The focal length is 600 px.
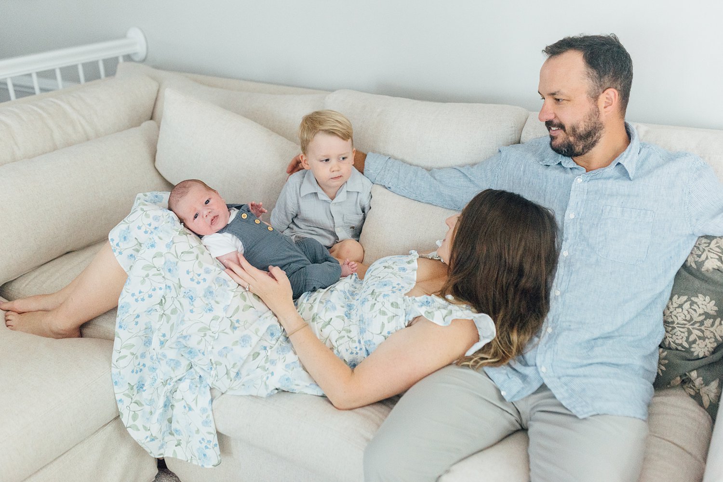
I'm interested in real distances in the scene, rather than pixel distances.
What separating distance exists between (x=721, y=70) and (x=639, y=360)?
1004mm

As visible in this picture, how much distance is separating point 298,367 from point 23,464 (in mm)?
692

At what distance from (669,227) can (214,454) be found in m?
1.32

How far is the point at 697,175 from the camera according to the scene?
158 cm

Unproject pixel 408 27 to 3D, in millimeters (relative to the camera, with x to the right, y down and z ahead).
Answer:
(187, -851, 2383)

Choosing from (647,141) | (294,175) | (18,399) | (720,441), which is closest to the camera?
(720,441)

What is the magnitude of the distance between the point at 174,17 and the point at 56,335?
1.91 metres

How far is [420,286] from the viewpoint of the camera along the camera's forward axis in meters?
1.59

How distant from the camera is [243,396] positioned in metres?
1.55

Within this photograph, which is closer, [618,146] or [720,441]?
[720,441]

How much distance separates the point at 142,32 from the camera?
318 cm

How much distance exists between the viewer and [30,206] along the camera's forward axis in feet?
6.32

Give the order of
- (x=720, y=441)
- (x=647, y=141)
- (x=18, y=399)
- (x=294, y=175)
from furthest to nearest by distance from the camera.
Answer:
(x=294, y=175)
(x=647, y=141)
(x=18, y=399)
(x=720, y=441)

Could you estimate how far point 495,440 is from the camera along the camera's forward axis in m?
1.43

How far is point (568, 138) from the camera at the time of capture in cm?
165

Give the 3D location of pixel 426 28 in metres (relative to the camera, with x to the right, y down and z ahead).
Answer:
(0.25, -0.83, 2.35)

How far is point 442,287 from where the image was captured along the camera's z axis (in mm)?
1530

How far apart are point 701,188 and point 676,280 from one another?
0.82 feet

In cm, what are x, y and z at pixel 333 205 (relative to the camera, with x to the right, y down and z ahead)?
(-9, -12, 205)

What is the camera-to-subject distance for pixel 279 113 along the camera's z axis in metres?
2.39

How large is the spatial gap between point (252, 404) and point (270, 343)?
0.16m

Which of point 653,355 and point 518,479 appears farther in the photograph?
point 653,355
